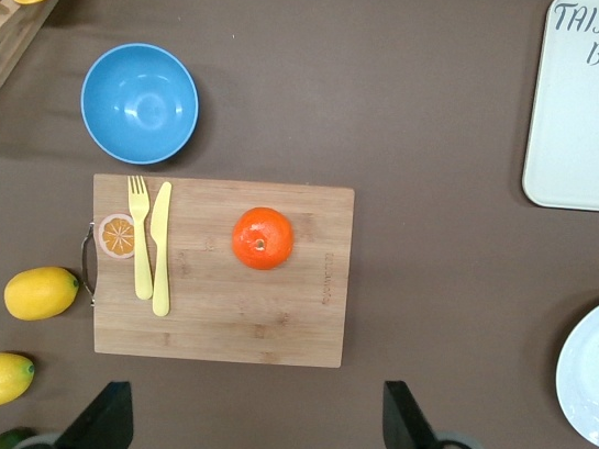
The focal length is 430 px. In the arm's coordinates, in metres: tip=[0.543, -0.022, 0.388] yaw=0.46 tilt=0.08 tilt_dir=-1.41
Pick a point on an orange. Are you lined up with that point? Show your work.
Orange: at (264, 236)
Spot straight below the gripper: (283, 238)
Gap right in the image ≈ -0.022 m
Gap up in the image ≈ 0.003 m
Image right, in the arm's axes = (cos(yaw), sin(yaw)) = (cos(0.46), sin(0.46)) = (0.896, 0.444)
Image up, in the arm's axes = (-sin(yaw), cos(yaw)) = (-0.444, 0.896)
Move = gap right × image right + gap up × image up = -0.022 × (0.896, 0.444) + 0.003 × (-0.444, 0.896) = (-0.021, -0.007) m
Target = tip + move = (0.543, -0.022) + (-0.021, -0.007) = (0.522, -0.029) m
Distance to move = √((-0.021)² + (-0.007)²) = 0.022 m
Lined up (within 0.02 m)? 0.022 ≥ 0.02, so no
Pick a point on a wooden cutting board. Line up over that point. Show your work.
Wooden cutting board: at (234, 313)
Spot straight below the gripper: (283, 238)
Gap right in the image ≈ -0.068 m
Gap up in the image ≈ -0.108 m
Image right, in the arm's axes = (cos(yaw), sin(yaw)) = (cos(0.46), sin(0.46)) = (0.896, 0.444)
Image up, in the arm's axes = (-sin(yaw), cos(yaw)) = (-0.444, 0.896)
Move = gap right × image right + gap up × image up = -0.068 × (0.896, 0.444) + (-0.108) × (-0.444, 0.896) = (-0.013, -0.127) m
Target = tip + move = (0.543, -0.022) + (-0.013, -0.127) = (0.530, -0.149) m
Distance to move = √((-0.013)² + (-0.127)²) = 0.128 m
Lined up before moving (within 0.02 m)? 0.128 ≥ 0.02, so no
